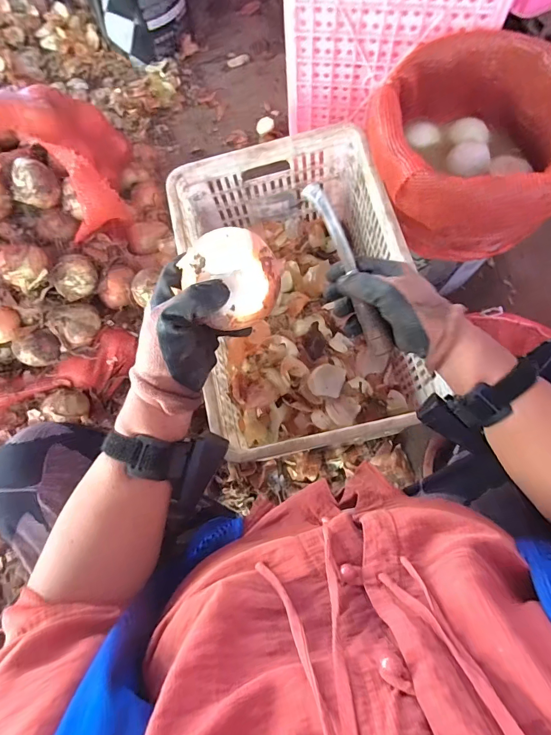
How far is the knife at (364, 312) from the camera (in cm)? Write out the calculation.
Edge pixels: (310, 184), (386, 358)
Physical span parallel to the image plane ≈ 20.6 cm
Span in pixels = √((386 - 310)² + (358 - 184)²) = 190 px
Focal length ≈ 380 px
Depth = focal length · physical span / span in pixels = 380 · 20.6 / 190 = 41.2 cm
